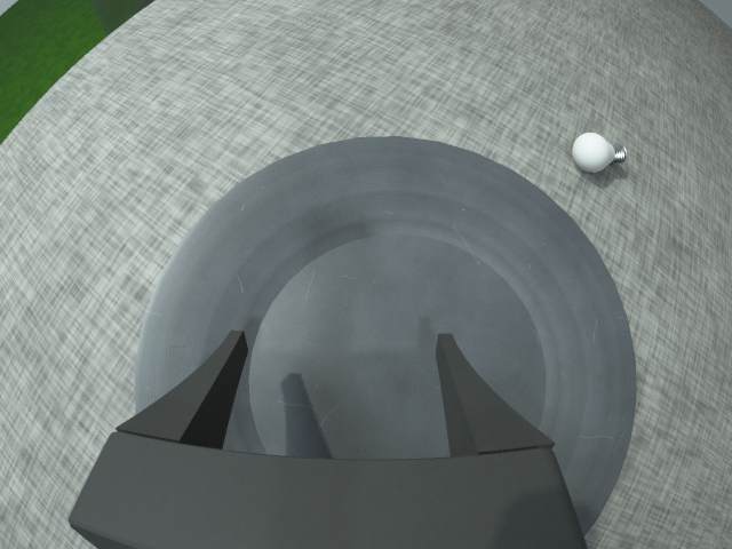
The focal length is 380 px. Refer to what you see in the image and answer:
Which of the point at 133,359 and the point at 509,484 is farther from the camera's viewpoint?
the point at 133,359

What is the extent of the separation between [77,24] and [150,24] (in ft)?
8.349

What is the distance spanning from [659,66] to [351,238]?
0.426 meters

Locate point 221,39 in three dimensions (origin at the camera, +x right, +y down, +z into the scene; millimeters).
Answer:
(-116, -188, 245)

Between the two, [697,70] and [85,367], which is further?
[697,70]

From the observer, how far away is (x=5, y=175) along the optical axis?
7.72 inches

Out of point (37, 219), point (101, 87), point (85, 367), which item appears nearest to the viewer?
point (85, 367)

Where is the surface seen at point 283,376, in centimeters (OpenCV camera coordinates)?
(-3.8, 4.7, 16.7)

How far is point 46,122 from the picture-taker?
0.213 metres

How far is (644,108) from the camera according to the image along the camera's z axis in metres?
0.260

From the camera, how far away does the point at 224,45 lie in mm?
242

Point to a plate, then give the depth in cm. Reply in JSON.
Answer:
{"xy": [375, 303], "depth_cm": 18.1}

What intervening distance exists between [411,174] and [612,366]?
0.152 meters

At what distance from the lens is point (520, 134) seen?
229mm

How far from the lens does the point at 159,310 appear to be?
16.0cm

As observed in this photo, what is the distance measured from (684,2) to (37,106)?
1.051 metres

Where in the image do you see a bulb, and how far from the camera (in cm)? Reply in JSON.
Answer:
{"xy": [596, 152], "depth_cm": 20.1}

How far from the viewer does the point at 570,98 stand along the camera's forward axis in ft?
0.815

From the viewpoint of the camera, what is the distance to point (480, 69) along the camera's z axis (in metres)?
0.248
